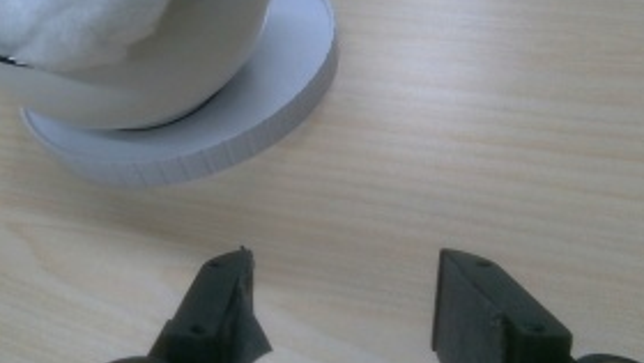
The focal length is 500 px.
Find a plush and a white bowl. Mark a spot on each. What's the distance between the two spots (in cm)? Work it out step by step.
Plush: at (63, 24), depth ≈ 14.1 cm
White bowl: at (136, 93), depth ≈ 18.4 cm
Offset in the image plane ≈ 0.9 cm
Depth offset = 18.4 - 14.1 = 4.3 cm
Total distance = √(offset in the image plane² + depth offset²) = √(0.9² + 4.3²) = 4.4 cm
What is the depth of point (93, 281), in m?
0.204
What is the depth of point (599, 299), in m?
0.168
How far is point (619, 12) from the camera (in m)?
0.242
